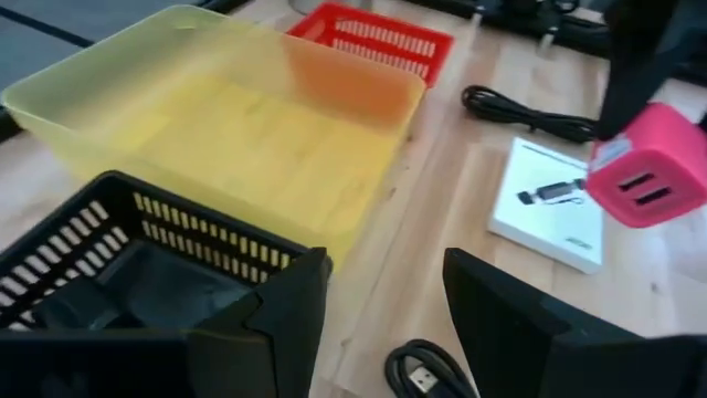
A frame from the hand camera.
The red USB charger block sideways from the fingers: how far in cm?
Should be 10.2 cm to the right.
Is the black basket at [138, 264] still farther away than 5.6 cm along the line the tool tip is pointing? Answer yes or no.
yes
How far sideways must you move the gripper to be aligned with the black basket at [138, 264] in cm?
15.5 cm to the left, more or less.
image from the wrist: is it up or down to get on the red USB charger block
Up.
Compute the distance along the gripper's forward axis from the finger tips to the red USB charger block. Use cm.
That'd be 3.5 cm.
